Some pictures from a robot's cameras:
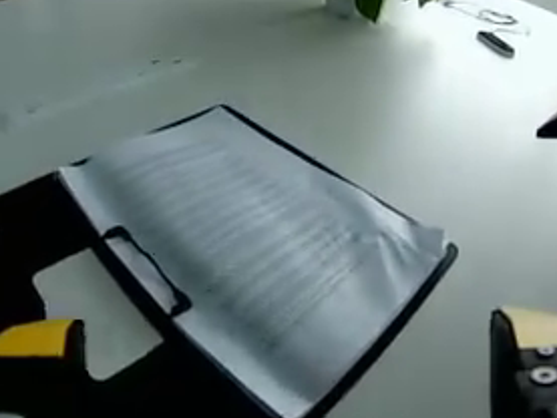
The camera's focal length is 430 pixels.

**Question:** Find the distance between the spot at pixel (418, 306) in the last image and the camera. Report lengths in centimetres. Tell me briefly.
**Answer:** Its depth is about 31.3 cm.

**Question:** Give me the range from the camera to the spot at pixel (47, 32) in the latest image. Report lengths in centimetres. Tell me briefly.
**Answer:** Its depth is about 62.7 cm.

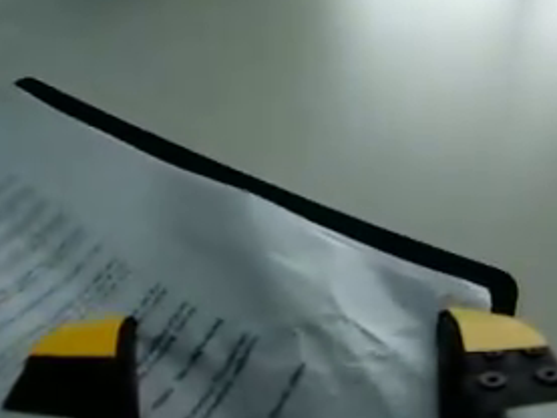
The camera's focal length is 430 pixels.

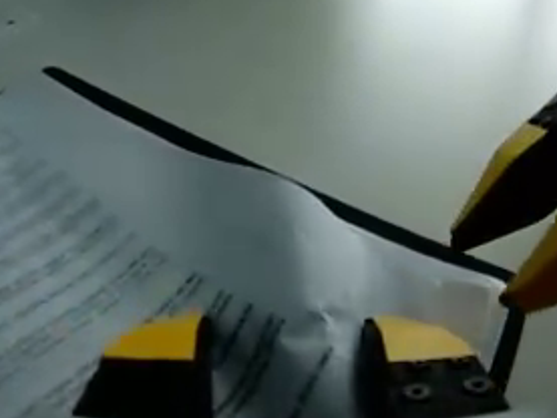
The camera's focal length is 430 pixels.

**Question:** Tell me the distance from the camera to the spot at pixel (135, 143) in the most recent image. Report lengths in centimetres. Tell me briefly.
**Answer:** It's 19.8 cm away.

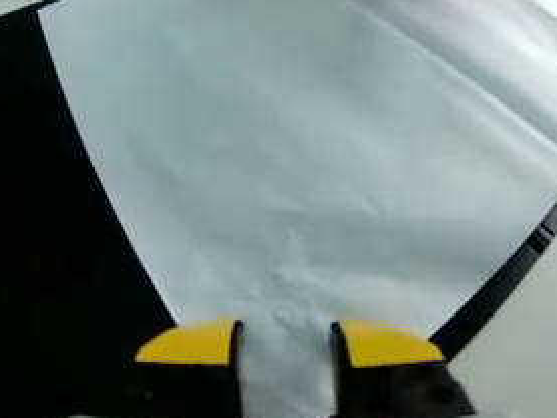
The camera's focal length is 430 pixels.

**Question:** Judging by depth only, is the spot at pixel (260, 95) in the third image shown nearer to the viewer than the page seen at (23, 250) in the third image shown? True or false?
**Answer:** False

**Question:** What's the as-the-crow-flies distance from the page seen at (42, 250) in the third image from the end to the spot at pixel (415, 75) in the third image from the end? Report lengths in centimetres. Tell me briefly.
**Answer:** Just about 22.4 cm.

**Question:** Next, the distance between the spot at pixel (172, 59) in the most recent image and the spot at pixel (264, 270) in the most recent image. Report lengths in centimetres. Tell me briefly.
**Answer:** Looks like 13.0 cm.

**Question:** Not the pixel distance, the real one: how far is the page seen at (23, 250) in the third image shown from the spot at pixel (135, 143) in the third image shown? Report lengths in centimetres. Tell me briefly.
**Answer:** 7.9 cm or so.

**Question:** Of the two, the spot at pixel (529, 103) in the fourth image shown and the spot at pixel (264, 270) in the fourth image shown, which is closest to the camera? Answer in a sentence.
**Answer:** The nearer one is the spot at pixel (264, 270) in the fourth image shown.

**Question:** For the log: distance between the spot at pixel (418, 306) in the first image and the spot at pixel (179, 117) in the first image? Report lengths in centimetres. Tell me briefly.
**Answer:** They're about 32.9 cm apart.

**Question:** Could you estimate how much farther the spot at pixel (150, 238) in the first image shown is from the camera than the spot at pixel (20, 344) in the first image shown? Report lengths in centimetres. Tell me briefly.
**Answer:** by 23.6 cm

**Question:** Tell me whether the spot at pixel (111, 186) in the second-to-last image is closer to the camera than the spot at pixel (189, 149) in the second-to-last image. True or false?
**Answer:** True

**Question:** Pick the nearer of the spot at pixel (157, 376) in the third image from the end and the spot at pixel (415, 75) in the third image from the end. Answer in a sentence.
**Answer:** Pretty sure it's the spot at pixel (157, 376) in the third image from the end.

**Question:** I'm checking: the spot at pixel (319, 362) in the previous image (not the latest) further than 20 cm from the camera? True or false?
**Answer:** False

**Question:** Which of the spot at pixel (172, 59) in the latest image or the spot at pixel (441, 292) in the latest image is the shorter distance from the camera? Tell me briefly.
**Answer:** Closer: the spot at pixel (441, 292) in the latest image

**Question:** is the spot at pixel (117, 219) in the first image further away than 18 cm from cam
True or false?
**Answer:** True

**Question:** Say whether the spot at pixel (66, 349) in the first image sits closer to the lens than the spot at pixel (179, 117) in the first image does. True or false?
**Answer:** True

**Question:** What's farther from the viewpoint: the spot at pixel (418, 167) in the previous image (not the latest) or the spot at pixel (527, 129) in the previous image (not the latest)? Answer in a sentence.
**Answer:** The spot at pixel (418, 167) in the previous image (not the latest) is deeper.

